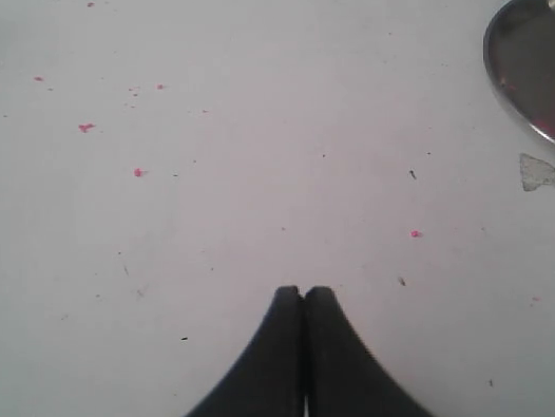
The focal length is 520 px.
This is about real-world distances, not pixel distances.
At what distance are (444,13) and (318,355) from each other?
40.0cm

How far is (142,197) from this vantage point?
0.299 meters

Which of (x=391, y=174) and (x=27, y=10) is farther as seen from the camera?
(x=27, y=10)

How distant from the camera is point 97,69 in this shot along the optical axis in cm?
39.0

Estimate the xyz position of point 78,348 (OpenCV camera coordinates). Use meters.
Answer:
(-0.089, 0.062, 0.240)

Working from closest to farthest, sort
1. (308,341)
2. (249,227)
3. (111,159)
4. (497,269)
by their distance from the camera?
(308,341) < (497,269) < (249,227) < (111,159)

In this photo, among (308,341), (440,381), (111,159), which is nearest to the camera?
(308,341)

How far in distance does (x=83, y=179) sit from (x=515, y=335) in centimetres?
24.4

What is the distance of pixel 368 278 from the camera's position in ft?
0.830

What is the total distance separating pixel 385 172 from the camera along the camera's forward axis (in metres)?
0.302

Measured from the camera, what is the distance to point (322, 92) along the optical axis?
35.8 centimetres

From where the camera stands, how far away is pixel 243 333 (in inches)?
9.40

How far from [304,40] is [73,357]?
28.1 centimetres

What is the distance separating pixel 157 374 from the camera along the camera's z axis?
0.230 m

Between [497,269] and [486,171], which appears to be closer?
[497,269]

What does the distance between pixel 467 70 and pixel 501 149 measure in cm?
8.3

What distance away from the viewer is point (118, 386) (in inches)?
8.96

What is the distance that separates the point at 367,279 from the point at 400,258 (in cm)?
2.2

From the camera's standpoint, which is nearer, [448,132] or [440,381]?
[440,381]

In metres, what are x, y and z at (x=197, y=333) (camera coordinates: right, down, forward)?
(-0.036, 0.056, 0.241)

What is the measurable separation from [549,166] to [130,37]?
322 millimetres

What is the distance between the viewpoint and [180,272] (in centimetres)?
26.3

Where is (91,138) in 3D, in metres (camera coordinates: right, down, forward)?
(-0.119, -0.045, 0.336)
